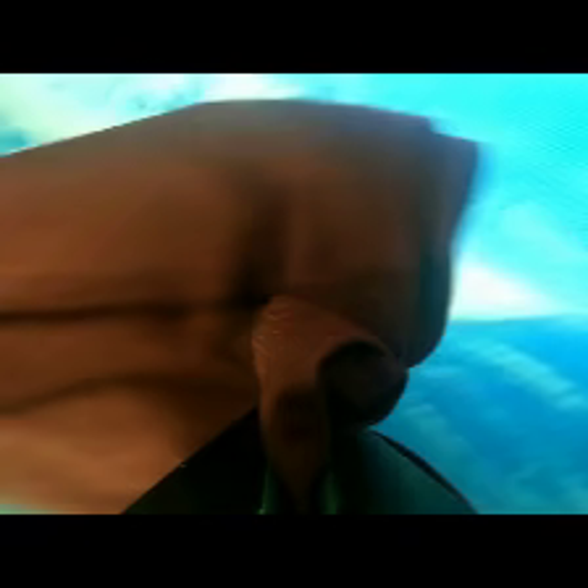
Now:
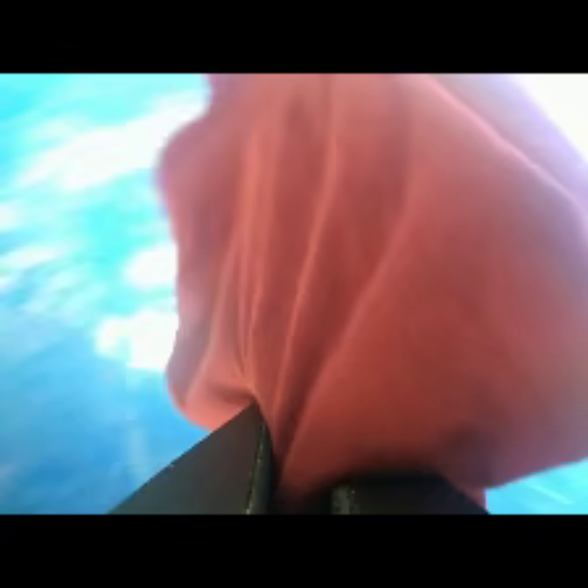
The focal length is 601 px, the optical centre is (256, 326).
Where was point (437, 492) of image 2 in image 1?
on the gripper
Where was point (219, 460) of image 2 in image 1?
on the gripper
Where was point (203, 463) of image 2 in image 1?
on the gripper
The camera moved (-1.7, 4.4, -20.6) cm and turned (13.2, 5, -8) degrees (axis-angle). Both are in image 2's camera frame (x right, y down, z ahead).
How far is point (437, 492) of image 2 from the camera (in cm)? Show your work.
In image 1: it moves with the camera, so can't triangulate
Estimated depth ~ 10.9 cm
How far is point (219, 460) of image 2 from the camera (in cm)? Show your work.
In image 1: it moves with the camera, so can't triangulate
Estimated depth ~ 12.4 cm
